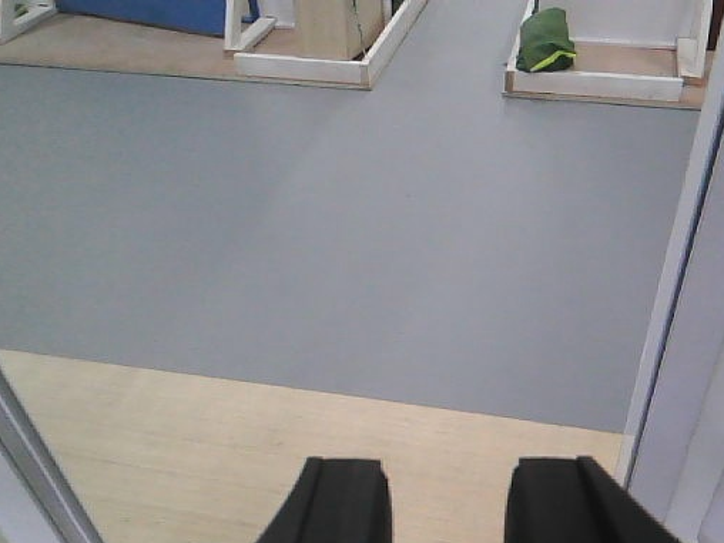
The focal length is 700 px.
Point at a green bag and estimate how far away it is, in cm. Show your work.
Position in the image: (546, 46)
Edge pixels: (521, 36), (572, 42)
Apparent span = √((572 - 521)² + (42 - 36)²) = 51 px
Real span ≈ 19.4 cm
Depth = focal length · real span / apparent span = 700 · 19.4 / 51 = 266.3 cm
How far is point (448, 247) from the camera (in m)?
1.899
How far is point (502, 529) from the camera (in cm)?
122.5
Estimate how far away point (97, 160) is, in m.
2.273
